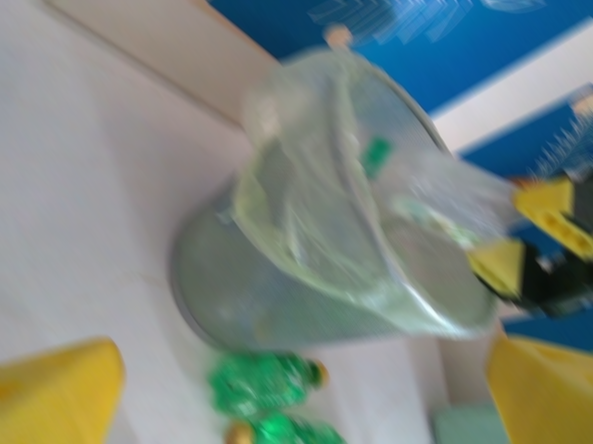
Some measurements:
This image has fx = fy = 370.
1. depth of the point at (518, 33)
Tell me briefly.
Depth: 50.6 cm.
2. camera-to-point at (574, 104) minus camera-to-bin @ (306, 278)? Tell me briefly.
Around 33.6 cm, I think.
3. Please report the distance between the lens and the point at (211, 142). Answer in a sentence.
That's 56.3 cm.
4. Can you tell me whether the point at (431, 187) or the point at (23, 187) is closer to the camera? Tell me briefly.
Going with the point at (431, 187).
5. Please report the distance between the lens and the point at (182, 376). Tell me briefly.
Around 39.3 cm.
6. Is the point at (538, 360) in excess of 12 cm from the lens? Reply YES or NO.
NO
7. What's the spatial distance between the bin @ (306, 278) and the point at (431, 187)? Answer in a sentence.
My estimate is 13.0 cm.
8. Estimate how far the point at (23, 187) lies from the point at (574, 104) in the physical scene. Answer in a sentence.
I'd say 79.9 cm.
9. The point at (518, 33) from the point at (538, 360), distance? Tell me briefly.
Roughly 58.3 cm.
